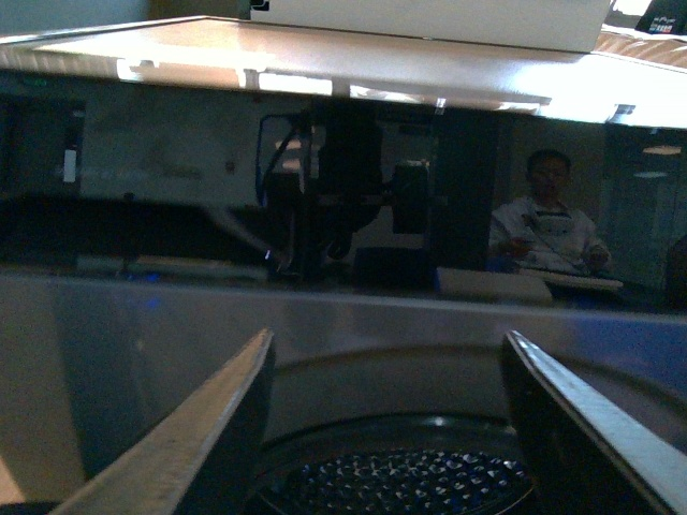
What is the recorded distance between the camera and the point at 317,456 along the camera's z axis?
0.298 meters

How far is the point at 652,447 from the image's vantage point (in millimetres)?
64

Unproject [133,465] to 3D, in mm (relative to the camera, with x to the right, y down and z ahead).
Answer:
(-29, 28, 60)

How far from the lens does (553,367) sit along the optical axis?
85 millimetres

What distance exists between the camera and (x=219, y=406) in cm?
7.3

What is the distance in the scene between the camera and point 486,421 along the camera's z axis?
0.262 feet

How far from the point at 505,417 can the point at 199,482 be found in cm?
5.1

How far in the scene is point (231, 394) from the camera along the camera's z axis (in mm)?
76

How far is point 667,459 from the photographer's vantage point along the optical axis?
62 mm

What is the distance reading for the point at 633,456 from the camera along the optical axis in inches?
2.41

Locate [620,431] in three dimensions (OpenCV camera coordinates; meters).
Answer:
(0.044, 0.026, 0.067)

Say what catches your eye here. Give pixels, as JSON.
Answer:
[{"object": "glossy dark control strip", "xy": [322, 184]}]
